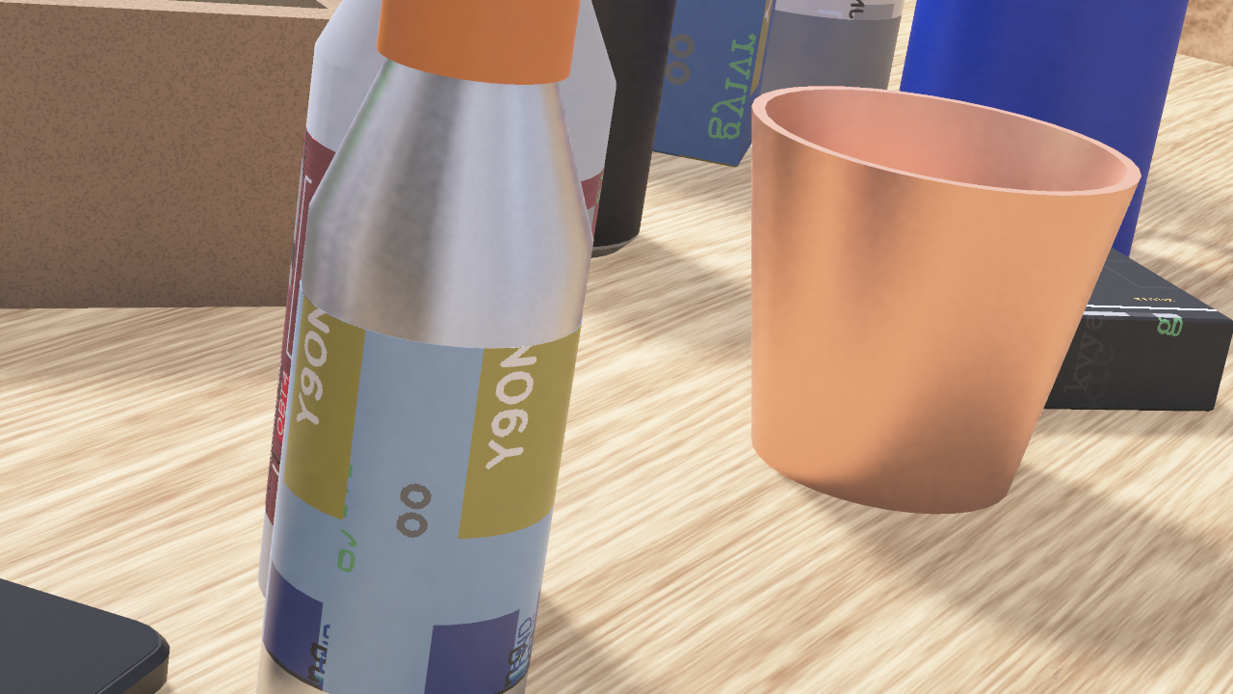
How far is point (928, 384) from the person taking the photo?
49.5 cm

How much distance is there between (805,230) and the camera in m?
0.494

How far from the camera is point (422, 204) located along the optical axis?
0.337 metres

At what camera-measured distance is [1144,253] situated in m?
0.762

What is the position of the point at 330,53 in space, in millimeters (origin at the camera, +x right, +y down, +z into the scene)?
(-49, -50, 389)

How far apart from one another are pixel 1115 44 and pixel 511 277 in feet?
1.304

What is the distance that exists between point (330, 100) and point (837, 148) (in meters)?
0.192

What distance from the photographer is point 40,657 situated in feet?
1.221

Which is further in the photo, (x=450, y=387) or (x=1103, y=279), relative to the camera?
(x=1103, y=279)

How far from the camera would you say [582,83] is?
388mm

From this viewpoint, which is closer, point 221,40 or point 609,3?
point 221,40

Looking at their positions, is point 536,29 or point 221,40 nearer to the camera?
point 536,29

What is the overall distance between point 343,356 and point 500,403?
2.5 cm

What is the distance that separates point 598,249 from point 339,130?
0.893ft

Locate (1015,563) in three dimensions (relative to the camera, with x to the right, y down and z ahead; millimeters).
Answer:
(87, 47, 493)

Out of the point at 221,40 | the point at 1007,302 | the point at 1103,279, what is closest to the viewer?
the point at 1007,302

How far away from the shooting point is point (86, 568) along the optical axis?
1.391ft

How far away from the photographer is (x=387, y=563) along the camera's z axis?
35.2cm

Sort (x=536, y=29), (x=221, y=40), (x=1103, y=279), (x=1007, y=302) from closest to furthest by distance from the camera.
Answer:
(x=536, y=29) → (x=1007, y=302) → (x=221, y=40) → (x=1103, y=279)

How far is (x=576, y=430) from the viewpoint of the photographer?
1.735 feet

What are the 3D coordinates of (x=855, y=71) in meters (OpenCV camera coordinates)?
(0.093, -0.107, 0.882)

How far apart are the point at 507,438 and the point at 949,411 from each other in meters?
0.174

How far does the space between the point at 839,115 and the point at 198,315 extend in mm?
166
